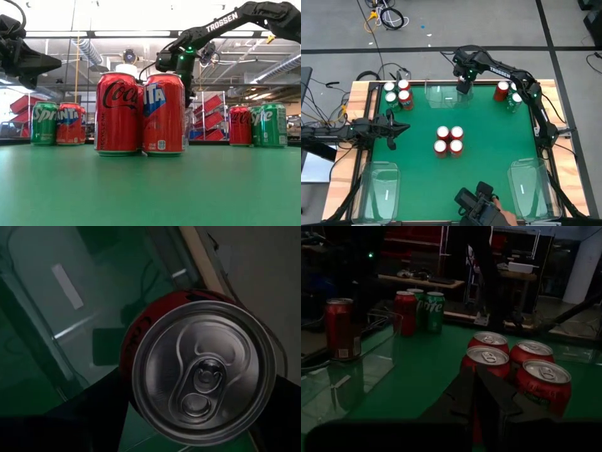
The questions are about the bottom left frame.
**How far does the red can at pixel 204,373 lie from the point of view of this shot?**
7.5 cm

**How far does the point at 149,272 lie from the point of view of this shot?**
18.7 cm

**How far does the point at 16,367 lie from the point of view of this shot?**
19.2 cm

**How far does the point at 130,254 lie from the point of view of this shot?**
18.5 cm

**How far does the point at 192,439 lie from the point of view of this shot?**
7.6 cm

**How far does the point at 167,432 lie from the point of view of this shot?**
7.5 cm

